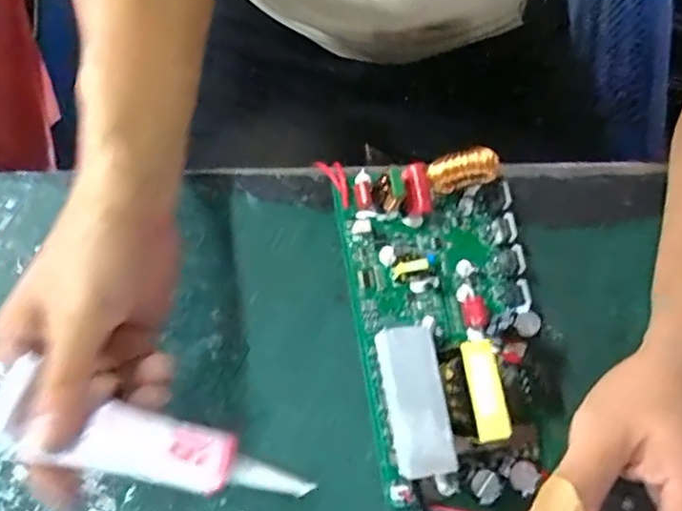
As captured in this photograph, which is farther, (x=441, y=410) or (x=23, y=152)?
(x=23, y=152)

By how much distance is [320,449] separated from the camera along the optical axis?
0.321 m

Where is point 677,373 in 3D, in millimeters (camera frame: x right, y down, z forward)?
(152, 54, 279)

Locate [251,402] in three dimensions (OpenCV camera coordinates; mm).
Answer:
(-50, 82, 321)

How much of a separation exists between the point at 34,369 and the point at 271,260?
0.148 meters

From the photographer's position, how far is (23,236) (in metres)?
0.325

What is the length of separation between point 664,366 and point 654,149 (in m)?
0.565

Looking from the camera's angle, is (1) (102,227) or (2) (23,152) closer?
(1) (102,227)

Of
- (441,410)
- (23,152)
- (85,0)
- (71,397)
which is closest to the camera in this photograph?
(71,397)

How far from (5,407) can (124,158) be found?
123 mm

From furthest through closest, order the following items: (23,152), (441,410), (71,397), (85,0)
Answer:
(23,152), (85,0), (441,410), (71,397)

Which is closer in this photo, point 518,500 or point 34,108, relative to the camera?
point 518,500

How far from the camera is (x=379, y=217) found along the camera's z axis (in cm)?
35.1

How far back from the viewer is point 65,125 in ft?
2.574

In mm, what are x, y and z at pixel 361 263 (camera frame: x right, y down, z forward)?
(11, 5, 345)

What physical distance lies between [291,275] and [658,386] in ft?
0.624

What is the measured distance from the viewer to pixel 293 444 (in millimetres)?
319

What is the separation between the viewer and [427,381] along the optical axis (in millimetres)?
286

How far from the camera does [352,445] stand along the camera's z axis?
323 millimetres

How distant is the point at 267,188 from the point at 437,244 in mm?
108

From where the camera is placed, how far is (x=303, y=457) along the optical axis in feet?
1.042

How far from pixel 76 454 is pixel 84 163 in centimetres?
13.5

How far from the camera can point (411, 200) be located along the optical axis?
1.136 ft
